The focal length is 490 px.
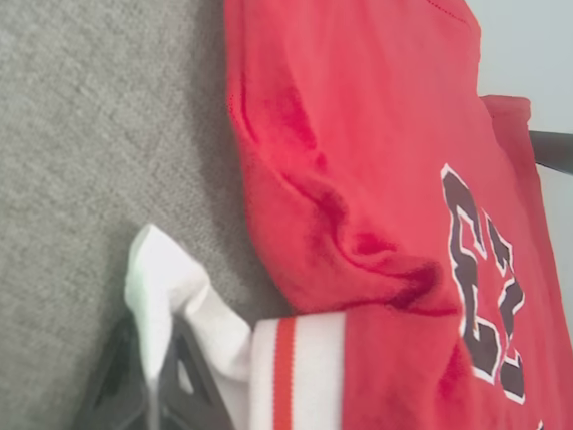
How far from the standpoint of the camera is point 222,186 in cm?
10.8

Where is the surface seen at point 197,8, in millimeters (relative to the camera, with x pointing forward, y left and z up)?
(110, 19, 46)

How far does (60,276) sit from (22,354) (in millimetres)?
14

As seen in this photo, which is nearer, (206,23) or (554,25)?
(206,23)

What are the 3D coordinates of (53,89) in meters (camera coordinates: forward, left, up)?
(0.079, 0.039, 0.022)

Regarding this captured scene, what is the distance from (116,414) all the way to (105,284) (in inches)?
0.87

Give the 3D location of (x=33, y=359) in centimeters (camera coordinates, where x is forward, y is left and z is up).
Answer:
(6.9, 3.8, -2.2)

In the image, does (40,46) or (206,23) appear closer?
(40,46)

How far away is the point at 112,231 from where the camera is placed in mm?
83

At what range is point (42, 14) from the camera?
3.13 inches

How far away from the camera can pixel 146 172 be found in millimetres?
92

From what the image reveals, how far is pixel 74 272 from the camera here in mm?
76

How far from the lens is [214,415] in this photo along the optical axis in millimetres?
73

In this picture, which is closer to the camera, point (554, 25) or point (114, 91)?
point (114, 91)

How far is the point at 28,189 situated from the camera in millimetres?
72

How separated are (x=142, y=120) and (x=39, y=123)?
0.070 feet

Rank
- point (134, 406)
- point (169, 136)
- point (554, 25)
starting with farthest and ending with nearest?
point (554, 25) → point (169, 136) → point (134, 406)

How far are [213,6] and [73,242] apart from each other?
6.7 centimetres

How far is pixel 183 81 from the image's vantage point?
103mm

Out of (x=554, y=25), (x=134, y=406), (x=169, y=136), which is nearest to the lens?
(x=134, y=406)

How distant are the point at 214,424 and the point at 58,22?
7.2cm

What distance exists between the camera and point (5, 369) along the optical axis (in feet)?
0.21
